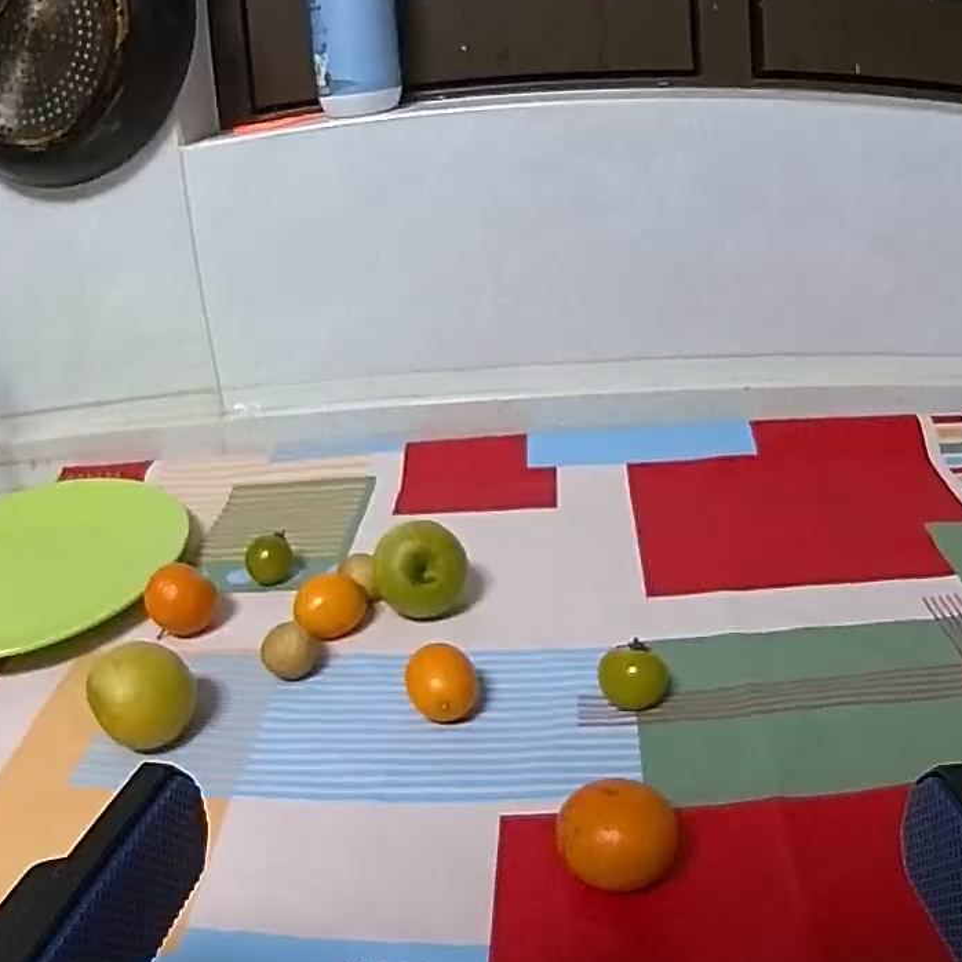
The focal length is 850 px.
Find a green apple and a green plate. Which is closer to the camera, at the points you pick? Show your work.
Green apple: at (422, 558), depth ~ 41.2 cm
Green plate: at (40, 565), depth ~ 48.0 cm
Comparison: 41.2 < 48.0
Closer to the camera: green apple
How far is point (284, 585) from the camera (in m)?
0.463
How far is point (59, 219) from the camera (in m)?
0.533
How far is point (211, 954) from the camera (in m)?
0.249
